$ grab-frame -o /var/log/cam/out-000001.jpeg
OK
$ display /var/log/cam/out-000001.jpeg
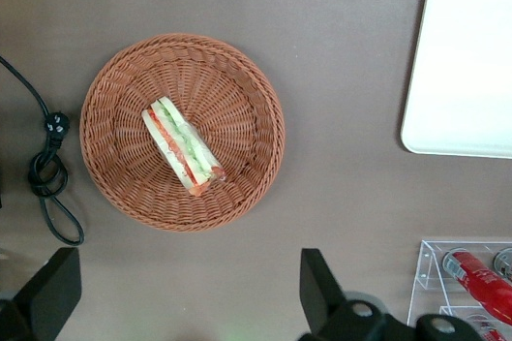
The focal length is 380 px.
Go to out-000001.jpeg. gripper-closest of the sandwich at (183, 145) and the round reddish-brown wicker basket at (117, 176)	The sandwich.
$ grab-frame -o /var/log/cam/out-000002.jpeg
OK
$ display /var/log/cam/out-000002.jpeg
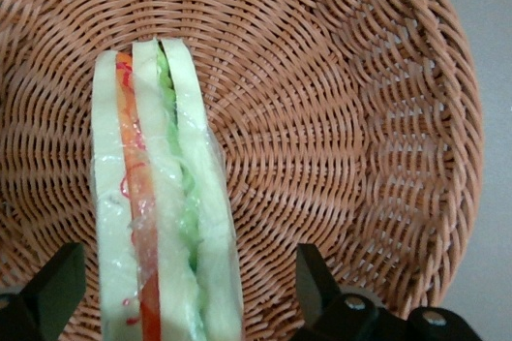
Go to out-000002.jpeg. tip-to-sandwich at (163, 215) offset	Left: 0.9 cm, up: 2.7 cm, back: 2.4 cm.
